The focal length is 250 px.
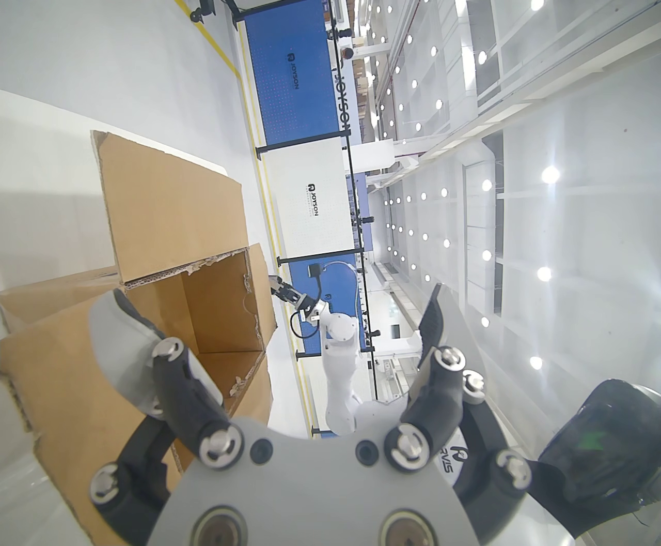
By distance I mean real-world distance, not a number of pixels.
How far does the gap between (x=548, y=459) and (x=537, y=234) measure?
188.44 inches

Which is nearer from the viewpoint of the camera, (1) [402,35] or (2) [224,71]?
(2) [224,71]

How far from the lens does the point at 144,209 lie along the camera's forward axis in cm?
21.1

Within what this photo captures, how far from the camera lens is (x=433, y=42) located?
4848 mm

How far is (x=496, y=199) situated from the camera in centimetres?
456.1

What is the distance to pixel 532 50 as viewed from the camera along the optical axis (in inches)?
119.72

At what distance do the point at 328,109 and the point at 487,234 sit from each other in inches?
156.16

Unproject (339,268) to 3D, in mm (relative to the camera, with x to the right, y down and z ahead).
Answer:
(307, -124, 3302)

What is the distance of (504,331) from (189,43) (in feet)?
20.272

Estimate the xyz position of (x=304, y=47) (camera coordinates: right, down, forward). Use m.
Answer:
(-0.129, -2.591, 2.669)

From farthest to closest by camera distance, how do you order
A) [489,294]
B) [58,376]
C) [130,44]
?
[489,294] > [130,44] > [58,376]

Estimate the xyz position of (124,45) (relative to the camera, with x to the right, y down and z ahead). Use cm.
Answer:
(-96.3, -116.8, 111.8)

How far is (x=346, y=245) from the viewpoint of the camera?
3185mm

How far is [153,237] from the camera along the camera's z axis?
0.222 m

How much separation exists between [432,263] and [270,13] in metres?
6.155

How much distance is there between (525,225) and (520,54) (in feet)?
8.382

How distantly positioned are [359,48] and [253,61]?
4899 millimetres

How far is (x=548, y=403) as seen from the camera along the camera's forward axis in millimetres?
3876

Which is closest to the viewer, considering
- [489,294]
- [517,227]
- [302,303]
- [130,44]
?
[302,303]

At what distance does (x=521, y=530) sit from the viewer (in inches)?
12.24

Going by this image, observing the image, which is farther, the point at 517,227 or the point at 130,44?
the point at 517,227

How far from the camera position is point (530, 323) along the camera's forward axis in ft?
13.630

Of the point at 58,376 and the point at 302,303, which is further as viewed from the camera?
the point at 302,303
